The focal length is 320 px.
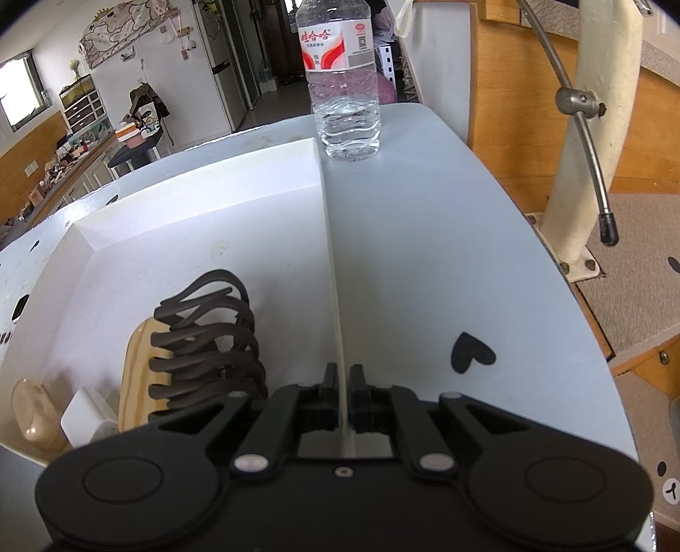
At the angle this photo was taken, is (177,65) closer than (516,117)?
No

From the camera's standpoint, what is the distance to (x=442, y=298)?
18.6cm

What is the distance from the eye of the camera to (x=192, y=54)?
1715 mm

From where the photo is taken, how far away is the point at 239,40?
2.492m

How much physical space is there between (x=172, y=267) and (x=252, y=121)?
290.3 cm

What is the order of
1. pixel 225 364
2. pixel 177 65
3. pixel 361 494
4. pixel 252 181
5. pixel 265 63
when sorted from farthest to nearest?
pixel 265 63 > pixel 177 65 > pixel 252 181 > pixel 225 364 > pixel 361 494

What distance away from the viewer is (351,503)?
0.149 ft

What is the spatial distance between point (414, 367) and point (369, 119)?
0.237m

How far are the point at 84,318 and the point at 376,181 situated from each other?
1.006ft

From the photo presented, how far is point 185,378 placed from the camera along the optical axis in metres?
0.127

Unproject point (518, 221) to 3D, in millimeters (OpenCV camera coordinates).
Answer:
(136, -58, 219)

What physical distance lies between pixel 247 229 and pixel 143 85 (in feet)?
7.172

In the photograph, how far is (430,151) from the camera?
0.980 ft

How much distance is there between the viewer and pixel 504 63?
223 millimetres

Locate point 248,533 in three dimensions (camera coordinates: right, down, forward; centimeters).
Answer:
(-1.5, 3.7, 3.7)

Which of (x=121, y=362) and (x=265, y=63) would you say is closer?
(x=121, y=362)

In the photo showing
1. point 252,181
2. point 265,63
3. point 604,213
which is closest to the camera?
point 604,213

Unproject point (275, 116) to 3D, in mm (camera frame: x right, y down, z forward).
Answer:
(-644, -1633, 2525)

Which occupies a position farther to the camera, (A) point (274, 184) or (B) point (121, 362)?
(A) point (274, 184)

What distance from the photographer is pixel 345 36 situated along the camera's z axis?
7.80 inches

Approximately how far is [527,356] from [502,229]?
107 millimetres

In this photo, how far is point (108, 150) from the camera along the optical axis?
6.199 feet

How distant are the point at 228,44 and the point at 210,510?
339.1 centimetres
